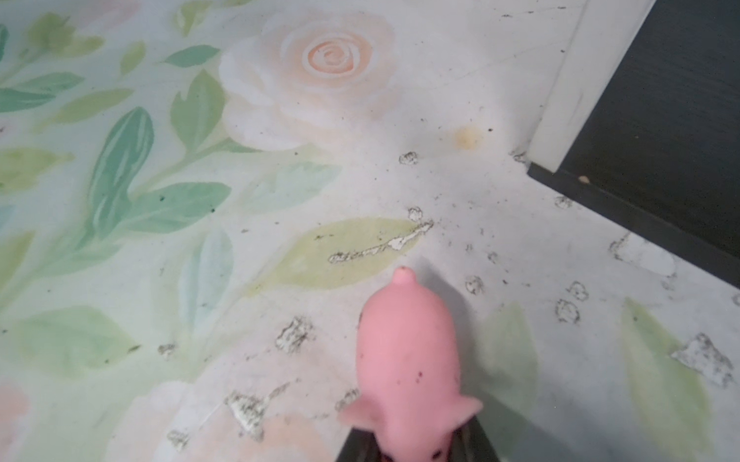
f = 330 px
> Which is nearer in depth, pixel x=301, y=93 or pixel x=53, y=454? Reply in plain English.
Of pixel x=301, y=93 and pixel x=53, y=454, the lower depth value goes to pixel x=53, y=454.
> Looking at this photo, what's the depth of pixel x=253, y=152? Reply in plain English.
Pixel x=253, y=152 has a depth from the camera of 14.9 centimeters.
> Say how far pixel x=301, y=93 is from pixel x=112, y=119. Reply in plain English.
Straight-line distance, pixel x=301, y=93 to pixel x=112, y=119: 8.8 centimeters.
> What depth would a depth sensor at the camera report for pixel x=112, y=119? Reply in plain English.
The estimated depth of pixel x=112, y=119 from the camera is 16.8 centimeters.
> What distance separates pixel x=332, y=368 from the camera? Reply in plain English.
Pixel x=332, y=368 is at a depth of 10.8 centimeters.
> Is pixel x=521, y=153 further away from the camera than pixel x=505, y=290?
yep
